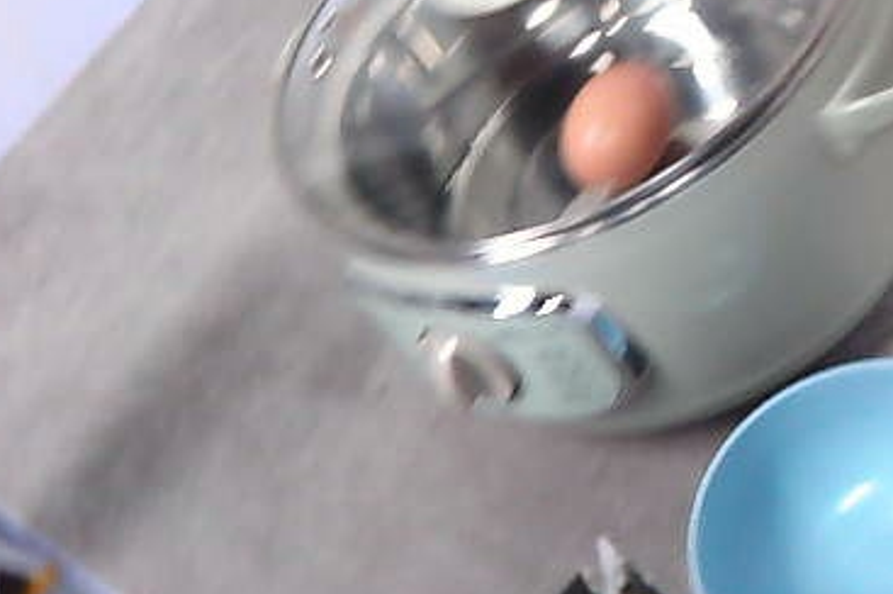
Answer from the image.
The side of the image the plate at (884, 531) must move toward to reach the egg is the left.
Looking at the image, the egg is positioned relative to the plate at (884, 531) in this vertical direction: up.
